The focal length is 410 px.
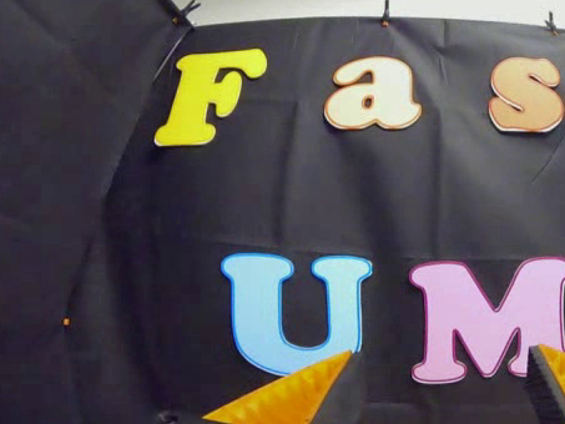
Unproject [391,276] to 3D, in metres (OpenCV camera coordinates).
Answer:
(0.209, 0.147, 0.763)

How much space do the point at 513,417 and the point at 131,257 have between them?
974mm

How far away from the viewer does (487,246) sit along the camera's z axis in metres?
0.705

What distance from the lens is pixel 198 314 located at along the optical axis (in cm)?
87.9

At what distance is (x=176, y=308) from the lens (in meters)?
0.899

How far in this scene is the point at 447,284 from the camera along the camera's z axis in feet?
2.319

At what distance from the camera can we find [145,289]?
0.974 m

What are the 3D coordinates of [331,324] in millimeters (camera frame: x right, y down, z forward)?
(84, 258, 779)

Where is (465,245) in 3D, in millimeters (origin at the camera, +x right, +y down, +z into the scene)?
(356, 79, 723)

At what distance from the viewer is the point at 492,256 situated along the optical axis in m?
0.695

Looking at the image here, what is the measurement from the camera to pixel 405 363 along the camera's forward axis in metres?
0.706

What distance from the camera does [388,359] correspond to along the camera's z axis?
71.8 cm

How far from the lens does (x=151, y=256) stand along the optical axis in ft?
3.235

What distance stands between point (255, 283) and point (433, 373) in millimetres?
415
